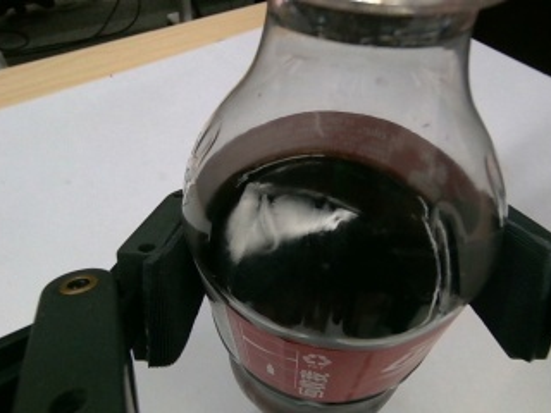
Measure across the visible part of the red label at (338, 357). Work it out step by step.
Real span ≈ 4.1 cm
Edges: (238, 354), (419, 361)
Span in the image = √((419 - 238)² + (361 - 354)²) = 181 px
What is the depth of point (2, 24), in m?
1.550
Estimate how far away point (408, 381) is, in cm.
19.8
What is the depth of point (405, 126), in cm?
6.4
